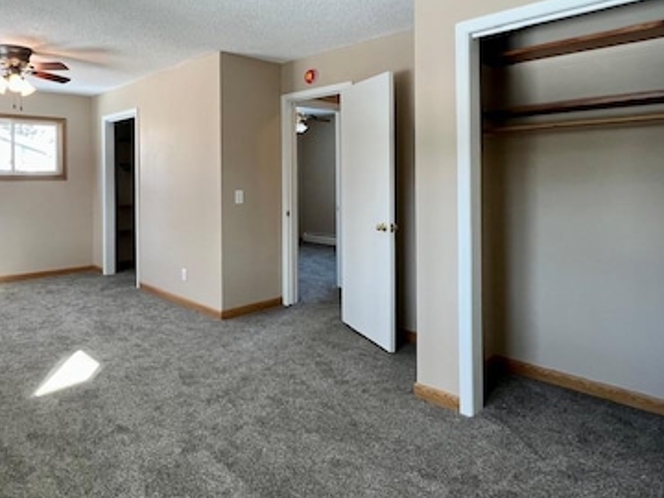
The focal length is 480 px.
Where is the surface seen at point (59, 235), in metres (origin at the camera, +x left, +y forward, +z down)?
(3.60, 5.91, -0.19)

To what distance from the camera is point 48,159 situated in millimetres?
5757

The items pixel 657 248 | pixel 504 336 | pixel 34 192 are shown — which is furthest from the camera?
pixel 34 192

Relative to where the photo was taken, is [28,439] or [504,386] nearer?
[28,439]

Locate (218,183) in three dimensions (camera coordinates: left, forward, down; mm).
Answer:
(1048, 4203, -607)

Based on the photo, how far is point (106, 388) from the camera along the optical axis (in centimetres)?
292

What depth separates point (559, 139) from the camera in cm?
310

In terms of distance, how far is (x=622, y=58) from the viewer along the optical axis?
285cm

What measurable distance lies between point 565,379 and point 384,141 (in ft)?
6.15

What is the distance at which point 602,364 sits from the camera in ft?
10.6

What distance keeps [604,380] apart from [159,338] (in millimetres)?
2994

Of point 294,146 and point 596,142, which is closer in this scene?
point 596,142

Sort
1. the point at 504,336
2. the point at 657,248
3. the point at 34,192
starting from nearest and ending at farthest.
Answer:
1. the point at 657,248
2. the point at 504,336
3. the point at 34,192

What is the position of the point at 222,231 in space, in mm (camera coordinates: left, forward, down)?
(1014, 4252, -178)

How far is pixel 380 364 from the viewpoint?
353 cm

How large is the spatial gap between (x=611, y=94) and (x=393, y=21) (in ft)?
4.80

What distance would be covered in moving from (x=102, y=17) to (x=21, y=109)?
3.36m

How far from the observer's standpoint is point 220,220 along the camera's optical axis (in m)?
4.24

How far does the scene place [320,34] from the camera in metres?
3.63

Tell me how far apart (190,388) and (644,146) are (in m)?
2.95

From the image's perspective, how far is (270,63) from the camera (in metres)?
4.45

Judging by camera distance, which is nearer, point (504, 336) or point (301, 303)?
point (504, 336)

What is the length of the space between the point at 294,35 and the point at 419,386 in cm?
266
